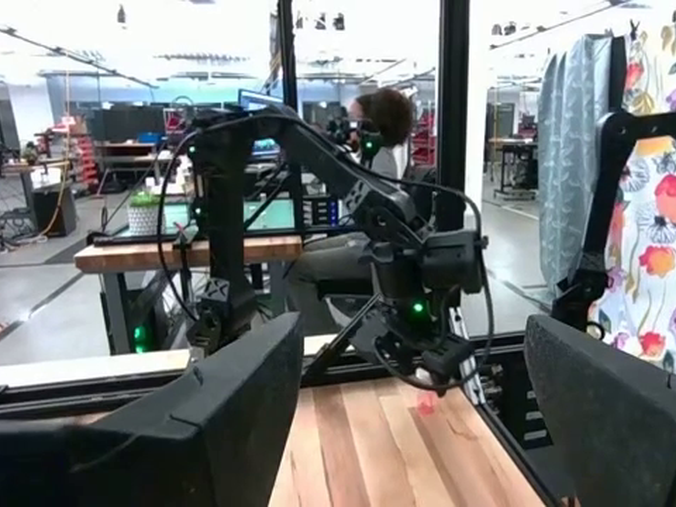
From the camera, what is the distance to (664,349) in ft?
6.990

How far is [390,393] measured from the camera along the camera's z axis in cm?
69.8

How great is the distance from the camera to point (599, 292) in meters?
0.740

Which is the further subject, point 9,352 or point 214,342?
point 9,352

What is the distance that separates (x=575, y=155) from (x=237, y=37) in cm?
369.9

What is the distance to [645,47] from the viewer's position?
7.360ft

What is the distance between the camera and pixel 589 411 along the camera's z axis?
2.99 inches

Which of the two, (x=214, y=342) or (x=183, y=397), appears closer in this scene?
(x=183, y=397)

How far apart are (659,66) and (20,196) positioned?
20.035ft

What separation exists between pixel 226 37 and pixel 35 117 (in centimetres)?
215.3

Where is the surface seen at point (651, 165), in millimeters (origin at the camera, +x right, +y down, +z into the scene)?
(1611, -454, 2189)

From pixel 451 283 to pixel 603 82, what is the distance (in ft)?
8.450

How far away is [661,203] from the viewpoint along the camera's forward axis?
213.1 centimetres

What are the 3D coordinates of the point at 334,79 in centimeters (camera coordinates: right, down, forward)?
(-2.7, -186.3, 492.0)

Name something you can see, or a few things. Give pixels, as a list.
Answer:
- person (382, 120)

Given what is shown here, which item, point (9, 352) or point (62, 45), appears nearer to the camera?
point (9, 352)

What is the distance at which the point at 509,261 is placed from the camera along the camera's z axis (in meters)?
3.920

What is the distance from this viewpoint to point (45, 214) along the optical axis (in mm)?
5340
